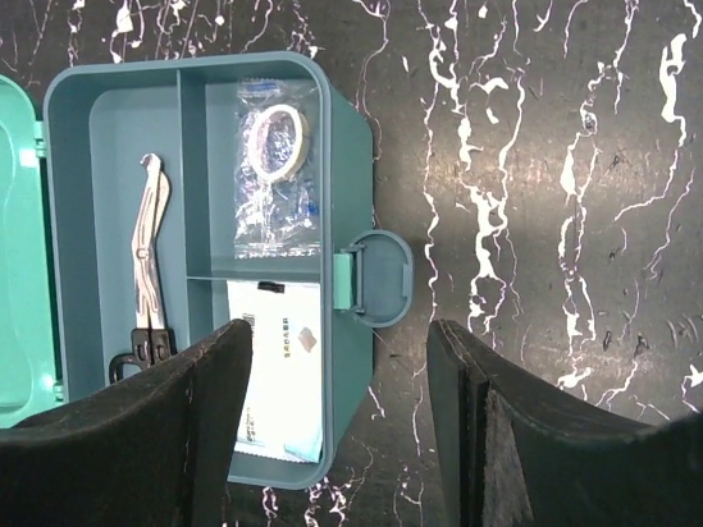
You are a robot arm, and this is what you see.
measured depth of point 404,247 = 25 cm
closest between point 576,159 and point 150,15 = Point 576,159
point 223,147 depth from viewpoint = 27 cm
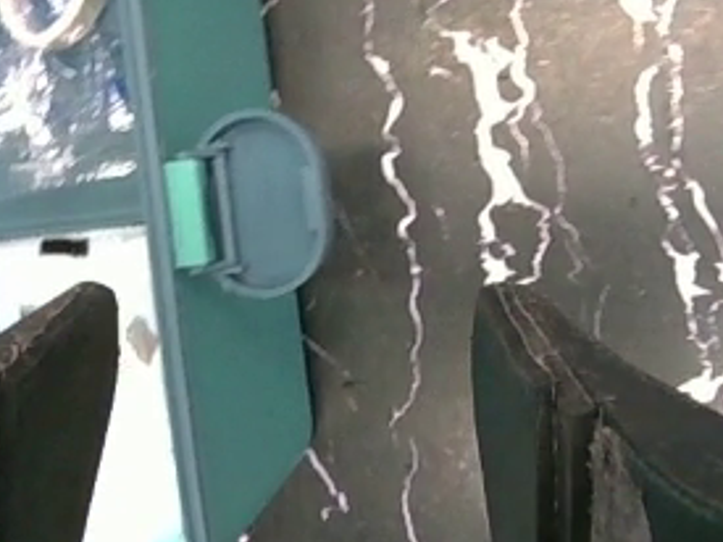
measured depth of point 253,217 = 27 cm
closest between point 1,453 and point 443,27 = Point 1,453
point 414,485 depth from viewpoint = 39 cm
